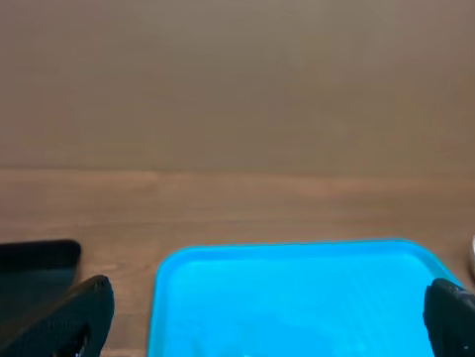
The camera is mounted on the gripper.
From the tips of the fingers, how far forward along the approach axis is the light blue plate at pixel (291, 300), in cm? 22.8
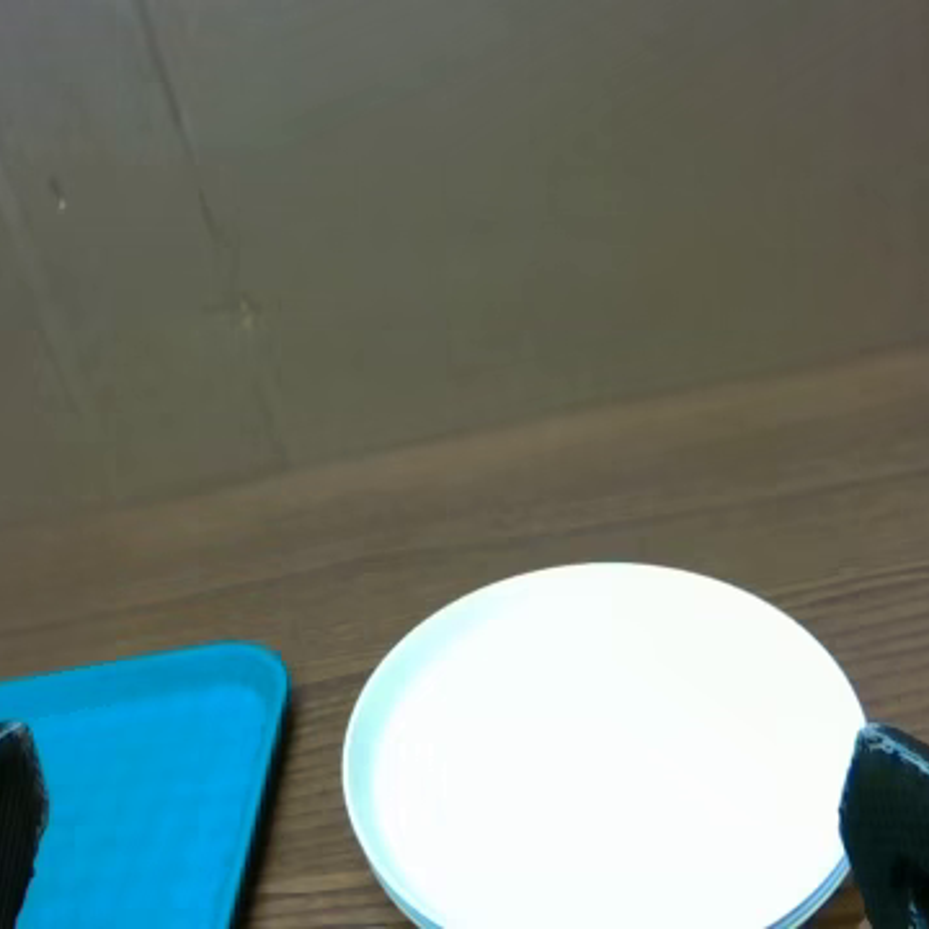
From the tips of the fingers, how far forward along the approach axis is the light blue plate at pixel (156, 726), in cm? 24.2
